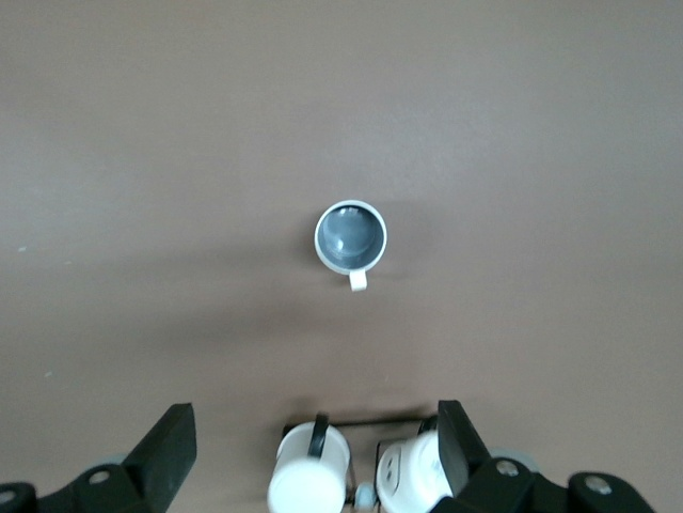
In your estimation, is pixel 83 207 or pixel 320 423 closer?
pixel 320 423

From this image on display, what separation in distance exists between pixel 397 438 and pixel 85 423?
0.465 metres

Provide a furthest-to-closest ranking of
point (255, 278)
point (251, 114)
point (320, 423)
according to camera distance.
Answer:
point (255, 278)
point (251, 114)
point (320, 423)

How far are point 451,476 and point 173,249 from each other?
51.8cm

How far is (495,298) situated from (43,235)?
632mm

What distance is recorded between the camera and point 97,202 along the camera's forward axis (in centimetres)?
55.6

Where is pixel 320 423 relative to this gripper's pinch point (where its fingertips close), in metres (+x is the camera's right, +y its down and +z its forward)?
(-0.018, 0.142, 0.339)

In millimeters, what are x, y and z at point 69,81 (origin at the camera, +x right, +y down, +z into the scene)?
(-356, -229, 530)

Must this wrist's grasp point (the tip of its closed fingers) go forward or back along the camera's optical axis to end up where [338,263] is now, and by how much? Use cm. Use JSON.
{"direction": "forward", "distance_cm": 34.8}

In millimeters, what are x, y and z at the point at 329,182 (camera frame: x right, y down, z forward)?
(-20, -101, 549)

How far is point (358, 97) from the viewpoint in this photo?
53.1 cm

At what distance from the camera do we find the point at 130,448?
0.616m

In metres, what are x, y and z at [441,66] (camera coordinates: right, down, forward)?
(0.124, -0.244, 0.523)

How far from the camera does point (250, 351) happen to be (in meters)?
0.589

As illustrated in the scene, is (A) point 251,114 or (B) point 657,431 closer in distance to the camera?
(A) point 251,114

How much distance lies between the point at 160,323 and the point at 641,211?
68.1 centimetres

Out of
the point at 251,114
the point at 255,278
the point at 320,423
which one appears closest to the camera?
the point at 320,423

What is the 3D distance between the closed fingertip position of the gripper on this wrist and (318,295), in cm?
41.2

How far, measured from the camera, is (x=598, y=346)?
1.914ft

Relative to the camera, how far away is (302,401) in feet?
1.974

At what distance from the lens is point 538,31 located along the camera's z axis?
51.5cm

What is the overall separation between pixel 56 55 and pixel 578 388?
2.766 ft

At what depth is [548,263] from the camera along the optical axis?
56.4cm

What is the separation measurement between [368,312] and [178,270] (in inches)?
10.63

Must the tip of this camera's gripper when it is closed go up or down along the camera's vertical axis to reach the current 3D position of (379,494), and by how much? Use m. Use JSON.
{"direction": "down", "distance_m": 0.236}

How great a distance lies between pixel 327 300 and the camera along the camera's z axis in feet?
1.891
